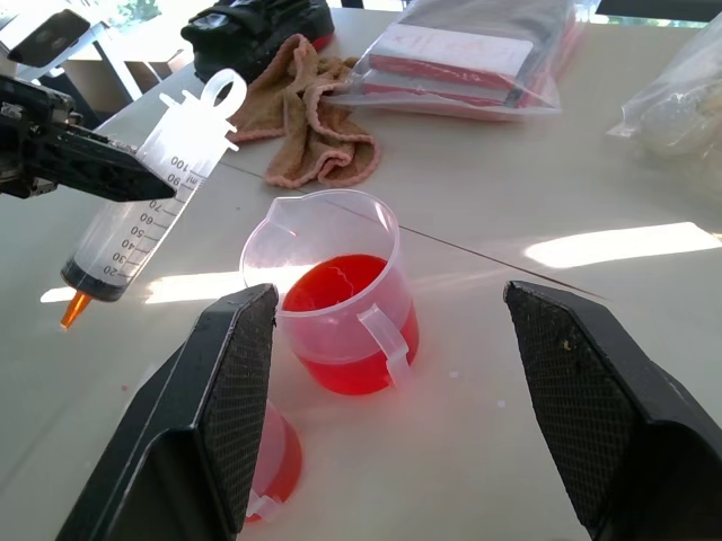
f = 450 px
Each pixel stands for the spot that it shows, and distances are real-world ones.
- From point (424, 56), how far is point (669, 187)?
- 25.4 cm
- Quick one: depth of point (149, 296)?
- 40.3 cm
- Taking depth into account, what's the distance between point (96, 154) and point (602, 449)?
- 24.9 cm
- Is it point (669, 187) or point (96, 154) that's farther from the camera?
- point (669, 187)
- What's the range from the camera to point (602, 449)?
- 6.4 cm
